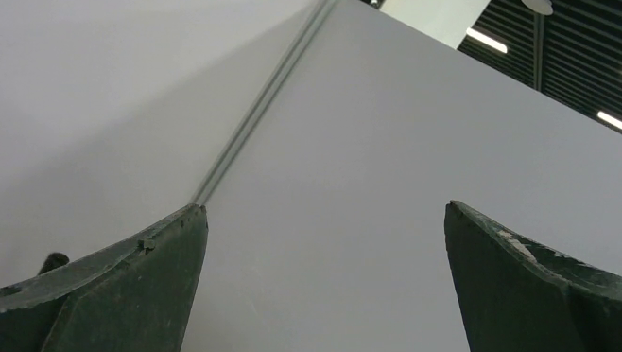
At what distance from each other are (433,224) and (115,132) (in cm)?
60.8

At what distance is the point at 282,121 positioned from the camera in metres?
0.941

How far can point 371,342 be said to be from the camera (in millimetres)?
778

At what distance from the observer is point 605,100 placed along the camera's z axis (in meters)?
3.602

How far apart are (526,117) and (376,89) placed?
29.5cm

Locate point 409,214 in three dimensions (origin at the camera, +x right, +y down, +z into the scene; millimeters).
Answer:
(189, 72, 775)

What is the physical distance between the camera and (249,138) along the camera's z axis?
97.9 centimetres

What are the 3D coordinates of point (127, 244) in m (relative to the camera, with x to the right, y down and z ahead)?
(-0.047, 0.017, 0.107)

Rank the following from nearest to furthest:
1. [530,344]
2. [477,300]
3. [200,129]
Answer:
1. [530,344]
2. [477,300]
3. [200,129]

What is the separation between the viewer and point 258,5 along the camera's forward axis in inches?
32.04

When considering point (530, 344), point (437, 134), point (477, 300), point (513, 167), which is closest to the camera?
point (530, 344)

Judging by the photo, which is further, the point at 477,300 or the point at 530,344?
the point at 477,300

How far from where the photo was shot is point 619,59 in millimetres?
3073

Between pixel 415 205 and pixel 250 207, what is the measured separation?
382mm

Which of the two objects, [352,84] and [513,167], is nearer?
[513,167]

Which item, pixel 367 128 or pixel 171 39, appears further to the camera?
pixel 367 128

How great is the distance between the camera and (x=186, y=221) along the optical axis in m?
0.130

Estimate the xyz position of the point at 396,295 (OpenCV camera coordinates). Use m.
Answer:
(0.161, 0.224, 0.767)

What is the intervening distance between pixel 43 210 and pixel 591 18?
11.974ft

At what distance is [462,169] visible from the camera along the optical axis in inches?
29.16

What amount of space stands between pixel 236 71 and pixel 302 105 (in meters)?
0.160

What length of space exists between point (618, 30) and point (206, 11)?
3359mm

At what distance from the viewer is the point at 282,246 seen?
0.895 meters
